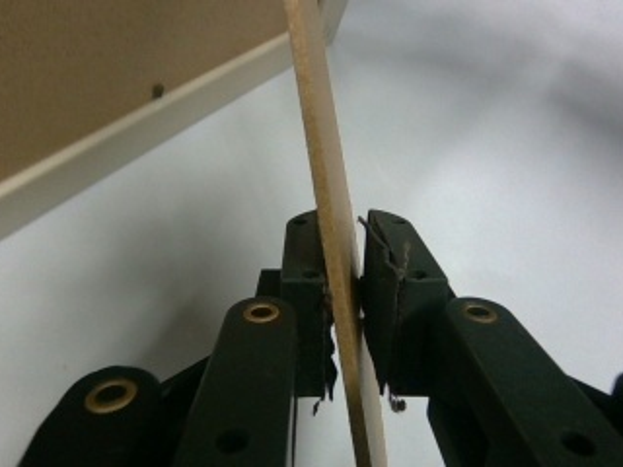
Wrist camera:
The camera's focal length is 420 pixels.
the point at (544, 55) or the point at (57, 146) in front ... The point at (57, 146).
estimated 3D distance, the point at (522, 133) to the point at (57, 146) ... 23.9 centimetres.
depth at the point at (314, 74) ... 7.9 centimetres.
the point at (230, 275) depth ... 16.8 centimetres.
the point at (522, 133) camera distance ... 24.8 centimetres.
